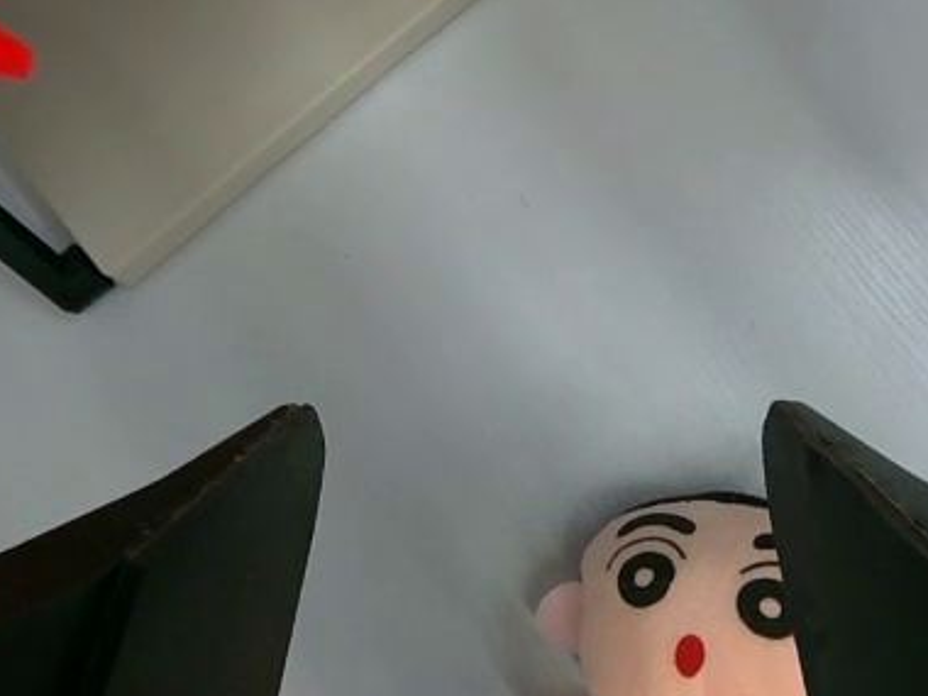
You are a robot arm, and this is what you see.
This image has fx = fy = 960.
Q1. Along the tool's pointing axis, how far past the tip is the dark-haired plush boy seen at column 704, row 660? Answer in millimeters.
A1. 37 mm.

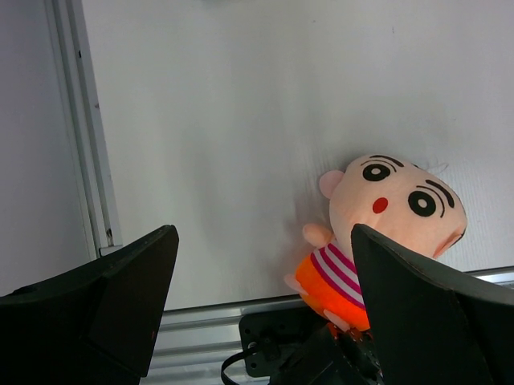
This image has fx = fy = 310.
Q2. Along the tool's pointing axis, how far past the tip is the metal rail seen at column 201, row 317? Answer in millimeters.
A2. 45 mm.

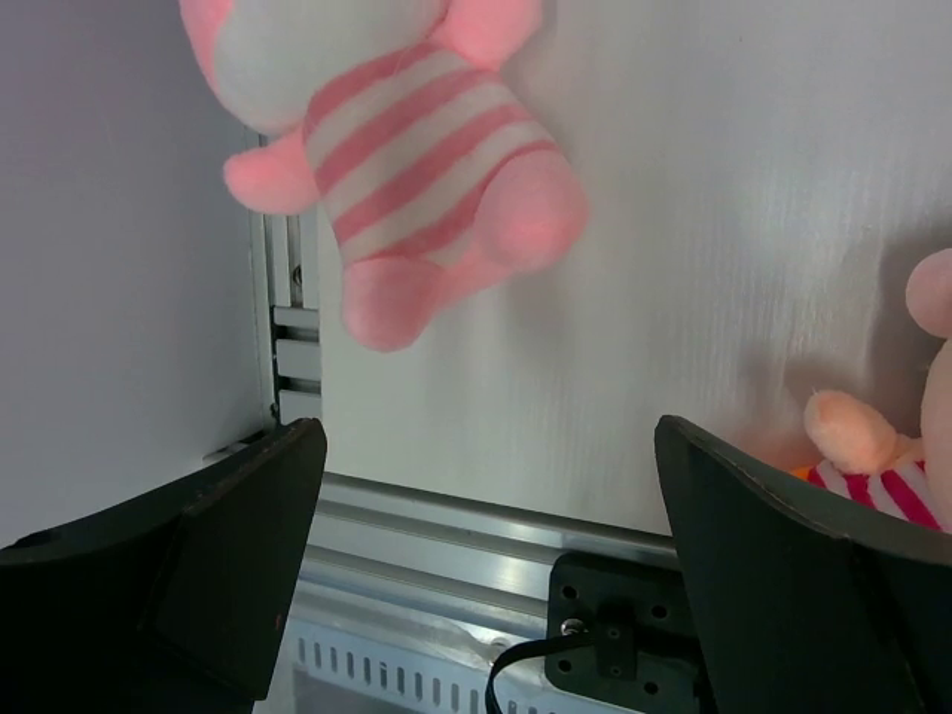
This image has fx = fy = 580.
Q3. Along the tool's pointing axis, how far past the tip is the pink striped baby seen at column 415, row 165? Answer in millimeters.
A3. 90 mm.

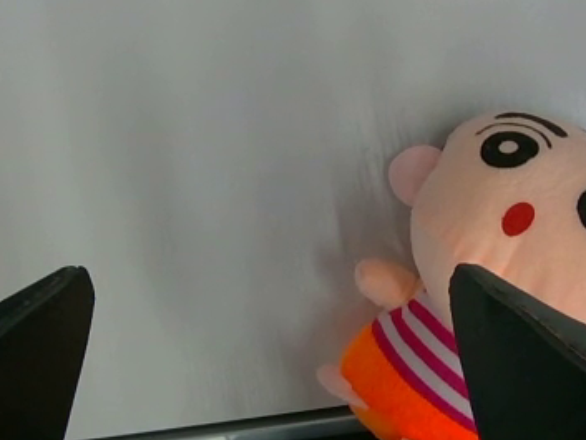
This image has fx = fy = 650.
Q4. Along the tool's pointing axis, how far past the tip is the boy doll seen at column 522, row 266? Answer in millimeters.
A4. 64 mm.

